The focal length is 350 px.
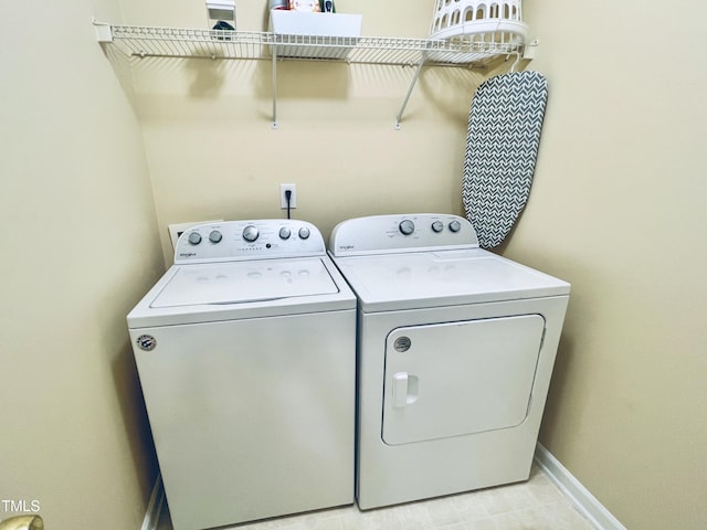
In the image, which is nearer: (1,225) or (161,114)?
(1,225)

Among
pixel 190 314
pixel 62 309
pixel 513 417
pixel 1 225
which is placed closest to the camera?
pixel 1 225

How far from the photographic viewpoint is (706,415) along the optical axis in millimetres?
969

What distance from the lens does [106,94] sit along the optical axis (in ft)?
3.92

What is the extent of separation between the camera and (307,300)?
1.09 m

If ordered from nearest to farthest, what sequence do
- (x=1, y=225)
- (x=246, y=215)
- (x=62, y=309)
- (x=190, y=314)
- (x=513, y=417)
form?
(x=1, y=225) < (x=62, y=309) < (x=190, y=314) < (x=513, y=417) < (x=246, y=215)

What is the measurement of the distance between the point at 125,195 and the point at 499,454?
5.75 ft

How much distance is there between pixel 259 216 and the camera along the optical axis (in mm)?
1729

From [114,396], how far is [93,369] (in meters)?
0.17

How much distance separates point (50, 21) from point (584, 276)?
181 centimetres

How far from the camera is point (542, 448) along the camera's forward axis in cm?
159

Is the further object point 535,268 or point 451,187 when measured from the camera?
point 451,187

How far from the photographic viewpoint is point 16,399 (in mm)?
682

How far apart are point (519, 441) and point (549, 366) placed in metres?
0.35

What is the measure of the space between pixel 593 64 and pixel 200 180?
63.6 inches

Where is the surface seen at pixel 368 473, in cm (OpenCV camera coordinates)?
(6, 78, 131)

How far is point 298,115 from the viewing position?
5.36 ft

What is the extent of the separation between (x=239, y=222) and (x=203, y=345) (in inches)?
25.1

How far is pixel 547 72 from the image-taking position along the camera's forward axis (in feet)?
4.61

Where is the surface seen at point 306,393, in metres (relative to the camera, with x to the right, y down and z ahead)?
(-0.16, 0.43, 1.17)

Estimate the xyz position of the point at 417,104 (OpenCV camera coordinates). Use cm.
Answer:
(31, -79, 174)

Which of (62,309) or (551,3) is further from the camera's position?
(551,3)

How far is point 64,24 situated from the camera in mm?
971
